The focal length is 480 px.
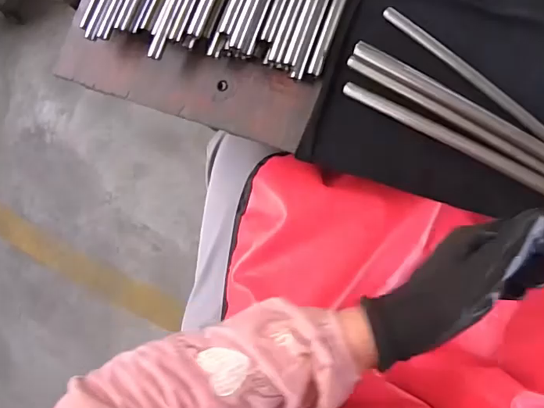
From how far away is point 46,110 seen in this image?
124.9cm

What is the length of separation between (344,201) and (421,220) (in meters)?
0.09

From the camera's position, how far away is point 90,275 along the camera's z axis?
3.965 ft

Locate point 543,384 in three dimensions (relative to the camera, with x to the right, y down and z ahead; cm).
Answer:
(27.0, 19.5, 41.4)

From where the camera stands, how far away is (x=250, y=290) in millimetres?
470

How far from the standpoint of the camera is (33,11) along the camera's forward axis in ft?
4.20

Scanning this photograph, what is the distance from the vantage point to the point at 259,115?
0.43 meters

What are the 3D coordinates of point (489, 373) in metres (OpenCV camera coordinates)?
(0.211, 0.176, 0.428)

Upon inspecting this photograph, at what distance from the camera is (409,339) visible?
297 millimetres

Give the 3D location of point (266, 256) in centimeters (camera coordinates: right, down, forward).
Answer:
(-0.5, 5.2, 47.6)

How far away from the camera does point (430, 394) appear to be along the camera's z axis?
43.1 centimetres

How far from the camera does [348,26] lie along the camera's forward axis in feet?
1.38

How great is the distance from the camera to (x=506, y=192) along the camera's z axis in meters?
0.41

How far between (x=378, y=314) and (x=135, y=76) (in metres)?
0.32

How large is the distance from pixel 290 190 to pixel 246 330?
0.683ft
